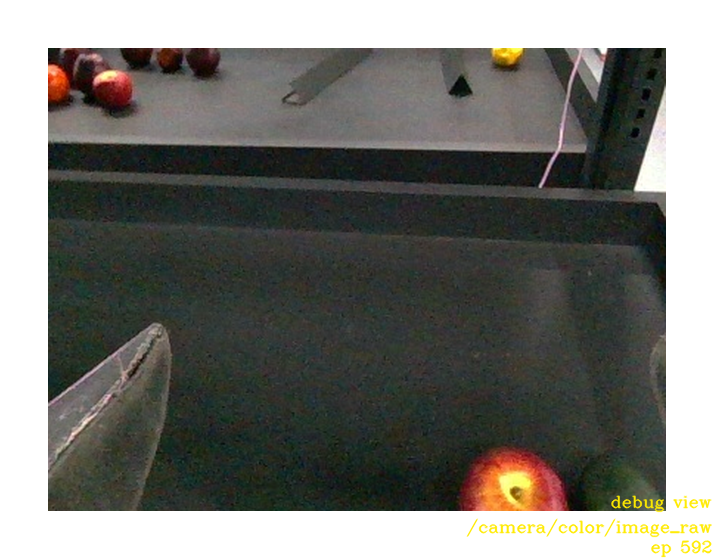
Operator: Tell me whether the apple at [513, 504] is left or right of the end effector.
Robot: right
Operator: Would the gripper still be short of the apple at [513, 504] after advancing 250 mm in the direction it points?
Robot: no
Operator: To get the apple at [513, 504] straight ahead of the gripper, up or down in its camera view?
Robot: down
